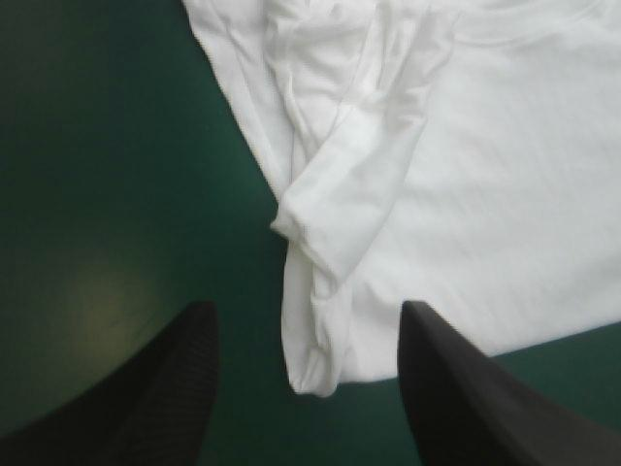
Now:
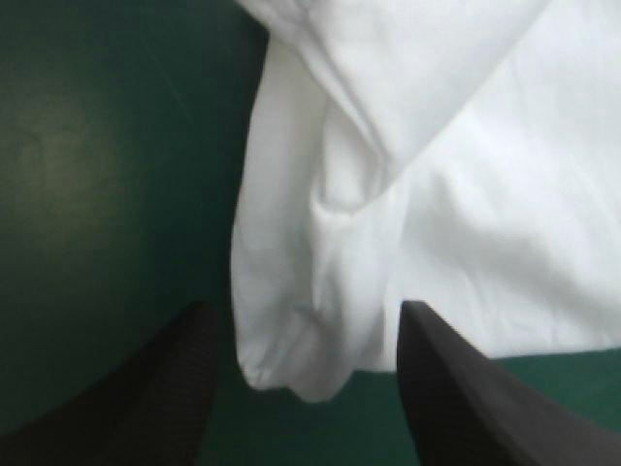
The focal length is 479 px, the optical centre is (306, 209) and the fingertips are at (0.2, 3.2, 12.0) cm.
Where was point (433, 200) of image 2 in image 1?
[366, 293]
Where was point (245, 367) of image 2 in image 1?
[292, 384]
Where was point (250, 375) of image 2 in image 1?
[296, 388]
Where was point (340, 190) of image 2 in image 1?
[320, 291]
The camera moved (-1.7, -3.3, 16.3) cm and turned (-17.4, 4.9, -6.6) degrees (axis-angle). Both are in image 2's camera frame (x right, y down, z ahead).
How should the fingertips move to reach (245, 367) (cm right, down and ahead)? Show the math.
In image 1: (292, 384)
Lens distortion: small
With the camera's turn undone = (292, 384) rotated by (17.4, -4.9, 6.6) degrees = (242, 227)
Parallax in y = 227 - 367 = -140 px
Pixels from centre = 227 - 209 = 18 px
Depth = (focal length * move down - pixels from centre * move ahead) / parallax = (479 * (-3.3) - 18 * 16.3) / (-140) = (-1580.7 - 293.4) / (-140) = -1874.1 / (-140) = 13.4 cm
Right of the camera = (x - centre x) * depth / focal length = (245 - 306) * 13.4 / 479 = -1.7 cm
Down from the camera = (y - centre y) * depth / focal length = (367 - 209) * 13.4 / 479 = 4.4 cm
From the fingertips = (right, down, depth) - fingertips = (-1.7, 4.4, 13.4) - (0.2, 3.2, 12.0) = (-1.9, 1.2, 1.4) cm
Between the fingers? maybe
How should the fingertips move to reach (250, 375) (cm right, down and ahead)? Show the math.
In image 1: (296, 388)
Lens distortion: small
With the camera's turn undone = (296, 388) rotated by (17.4, -4.9, 6.6) degrees = (245, 231)
Parallax in y = 231 - 375 = -144 px
Pixels from centre = 231 - 209 = 22 px
Depth = (focal length * move down - pixels from centre * move ahead) / parallax = (479 * (-3.3) - 22 * 16.3) / (-144) = (-1580.7 - 358.6) / (-144) = -1939.3 / (-144) = 13.5 cm
Right of the camera = (x - centre x) * depth / focal length = (250 - 306) * 13.5 / 479 = -1.6 cm
Down from the camera = (y - centre y) * depth / focal length = (375 - 209) * 13.5 / 479 = 4.7 cm
From the fingertips = (right, down, depth) - fingertips = (-1.6, 4.7, 13.5) - (0.2, 3.2, 12.0) = (-1.8, 1.5, 1.5) cm
Between the fingers? no
